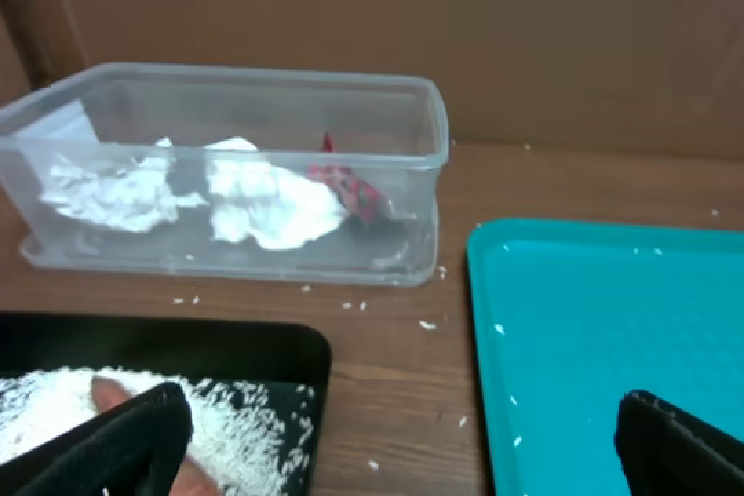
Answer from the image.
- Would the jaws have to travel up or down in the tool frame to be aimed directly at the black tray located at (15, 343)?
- down
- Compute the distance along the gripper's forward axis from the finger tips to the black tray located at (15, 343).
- approx. 13.0 cm
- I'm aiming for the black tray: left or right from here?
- left
